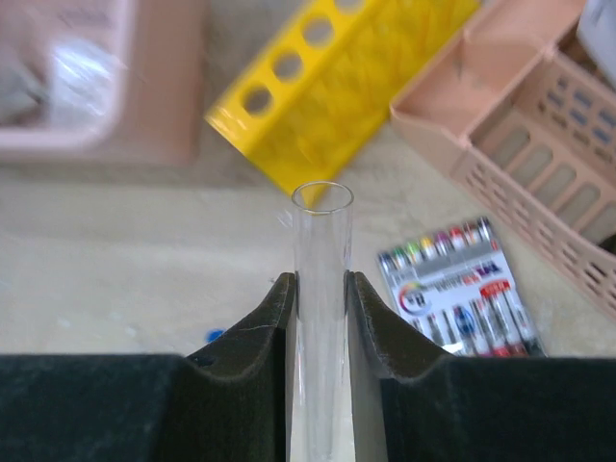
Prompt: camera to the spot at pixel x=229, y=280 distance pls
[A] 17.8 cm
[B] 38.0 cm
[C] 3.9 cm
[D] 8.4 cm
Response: [B]

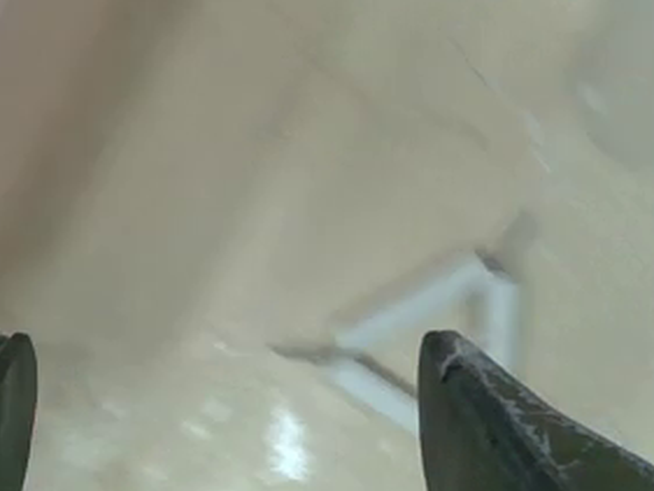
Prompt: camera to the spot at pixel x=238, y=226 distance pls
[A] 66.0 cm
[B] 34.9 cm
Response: [B]

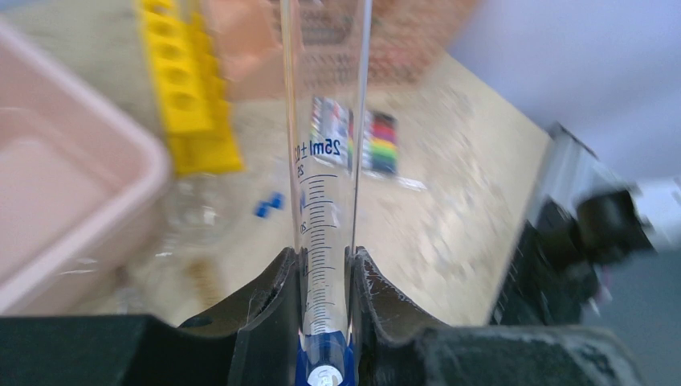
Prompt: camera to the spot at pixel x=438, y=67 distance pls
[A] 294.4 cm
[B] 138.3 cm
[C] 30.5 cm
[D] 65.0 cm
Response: [D]

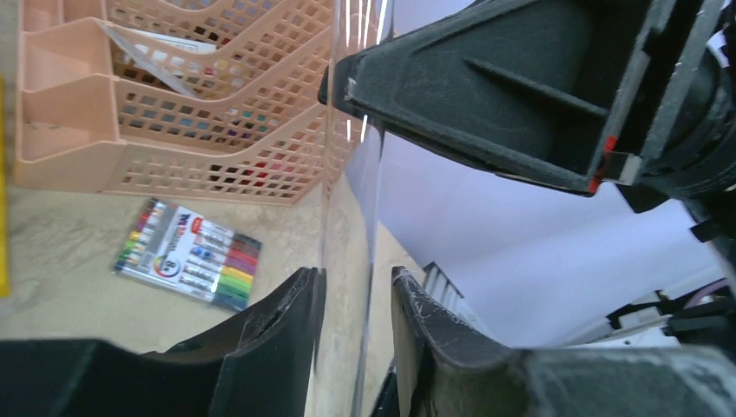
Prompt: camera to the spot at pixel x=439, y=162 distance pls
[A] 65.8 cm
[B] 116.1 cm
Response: [A]

